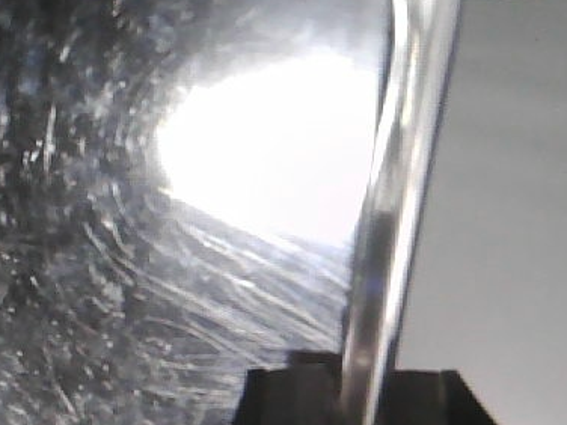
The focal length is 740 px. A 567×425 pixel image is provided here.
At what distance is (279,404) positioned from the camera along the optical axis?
0.109 metres

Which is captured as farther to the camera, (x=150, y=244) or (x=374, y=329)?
(x=150, y=244)

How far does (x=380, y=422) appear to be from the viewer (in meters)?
0.104

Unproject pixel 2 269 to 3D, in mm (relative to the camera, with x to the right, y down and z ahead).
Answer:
(-70, 14, 194)

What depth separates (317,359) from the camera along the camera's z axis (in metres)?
0.150

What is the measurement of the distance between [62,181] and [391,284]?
90 millimetres

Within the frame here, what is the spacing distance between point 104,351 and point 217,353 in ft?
0.089

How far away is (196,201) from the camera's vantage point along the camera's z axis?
0.180 metres

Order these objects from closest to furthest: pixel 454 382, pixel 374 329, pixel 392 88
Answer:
1. pixel 454 382
2. pixel 374 329
3. pixel 392 88

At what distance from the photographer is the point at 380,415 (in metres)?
0.106

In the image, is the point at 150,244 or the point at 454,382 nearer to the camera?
the point at 454,382

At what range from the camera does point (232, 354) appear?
0.176m

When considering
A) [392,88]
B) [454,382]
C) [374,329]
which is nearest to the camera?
[454,382]

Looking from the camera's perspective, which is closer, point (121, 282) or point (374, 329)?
point (374, 329)

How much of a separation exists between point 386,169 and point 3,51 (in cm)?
10.3

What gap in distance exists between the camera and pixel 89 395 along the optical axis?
0.183m

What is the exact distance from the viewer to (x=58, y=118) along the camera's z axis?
7.52 inches

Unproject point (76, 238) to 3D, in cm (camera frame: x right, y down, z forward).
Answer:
(-5.0, 0.6, 18.7)

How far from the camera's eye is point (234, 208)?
0.577ft

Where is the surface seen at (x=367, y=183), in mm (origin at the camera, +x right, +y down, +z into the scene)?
(19, -7, 165)

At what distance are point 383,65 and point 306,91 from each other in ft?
0.061

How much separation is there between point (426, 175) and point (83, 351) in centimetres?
9.3

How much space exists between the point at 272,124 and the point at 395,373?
7.8 centimetres
